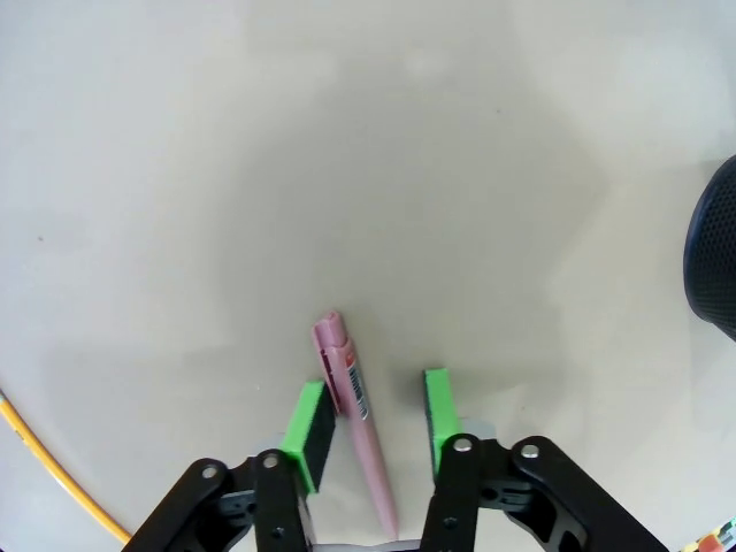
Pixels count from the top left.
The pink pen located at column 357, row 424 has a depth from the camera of 0.158 m.
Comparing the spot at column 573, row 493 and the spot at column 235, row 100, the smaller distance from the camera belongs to the spot at column 573, row 493.
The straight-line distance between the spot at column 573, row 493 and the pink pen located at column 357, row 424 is 0.094 m.
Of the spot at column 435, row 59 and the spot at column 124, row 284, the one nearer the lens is the spot at column 435, row 59.
